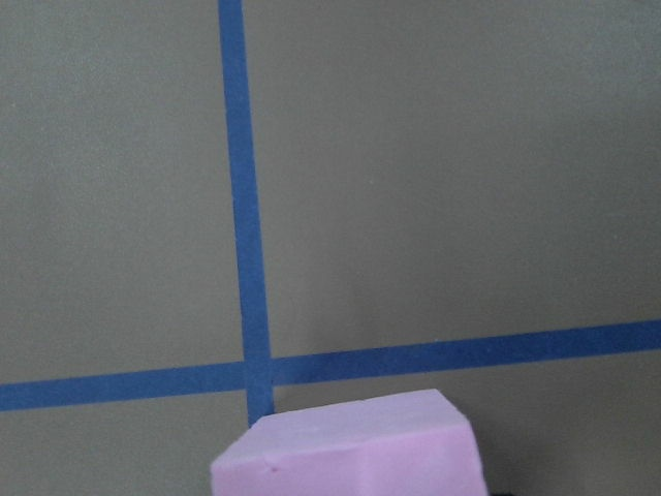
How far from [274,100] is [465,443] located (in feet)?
0.474

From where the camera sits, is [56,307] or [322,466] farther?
[56,307]

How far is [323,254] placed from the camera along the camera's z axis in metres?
0.183

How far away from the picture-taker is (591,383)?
167 mm

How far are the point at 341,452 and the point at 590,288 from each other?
113 millimetres

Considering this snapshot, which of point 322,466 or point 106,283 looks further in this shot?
point 106,283

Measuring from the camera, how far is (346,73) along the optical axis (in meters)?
0.192

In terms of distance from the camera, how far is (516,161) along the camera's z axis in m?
0.181

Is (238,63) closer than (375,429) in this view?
No

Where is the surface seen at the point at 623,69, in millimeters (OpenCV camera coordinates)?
(112, -69, 182)

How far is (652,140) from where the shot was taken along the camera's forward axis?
177 millimetres

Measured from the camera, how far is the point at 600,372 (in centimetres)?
16.8

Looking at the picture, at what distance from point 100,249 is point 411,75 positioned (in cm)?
14.2

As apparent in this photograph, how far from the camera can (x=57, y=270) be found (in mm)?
192

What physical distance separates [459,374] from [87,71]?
19.5cm

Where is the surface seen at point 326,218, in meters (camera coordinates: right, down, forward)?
(-0.001, -0.012, 0.185)

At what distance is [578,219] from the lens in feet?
0.576

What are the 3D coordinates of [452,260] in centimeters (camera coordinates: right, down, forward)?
(4.5, 0.4, 17.8)

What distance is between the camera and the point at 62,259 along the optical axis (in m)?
0.192

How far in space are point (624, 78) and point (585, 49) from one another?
1.8 cm

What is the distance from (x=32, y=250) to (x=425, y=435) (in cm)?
17.0
